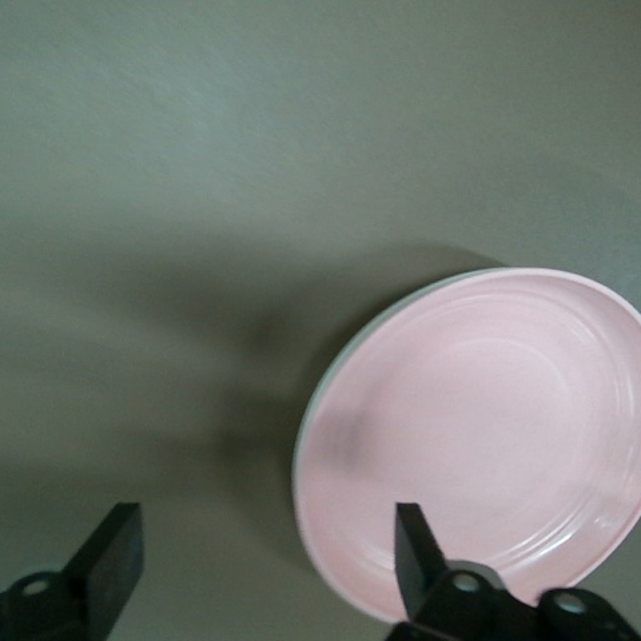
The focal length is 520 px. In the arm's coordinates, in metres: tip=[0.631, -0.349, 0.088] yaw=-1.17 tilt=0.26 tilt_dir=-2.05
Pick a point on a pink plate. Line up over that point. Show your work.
Pink plate: at (502, 401)
Going straight down, the gripper lands at: (247, 400)
Error right in the image ≈ 0.131 m
Error up in the image ≈ -0.009 m
Image right, in the arm's axes = (cos(yaw), sin(yaw)) = (cos(-1.17), sin(-1.17)) = (0.390, -0.921)
Image up, in the arm's axes = (-sin(yaw), cos(yaw)) = (0.921, 0.390)
Move = error right × image right + error up × image up = 0.131 × (0.390, -0.921) + (-0.009) × (0.921, 0.390) = (0.043, -0.124) m
Goal = tip + move = (0.631, -0.349) + (0.043, -0.124) = (0.674, -0.473) m
Length of the move = √(0.043² + (-0.124)²) = 0.131 m
Lined up already (within 0.02 m)? 0.131 ≥ 0.02, so no
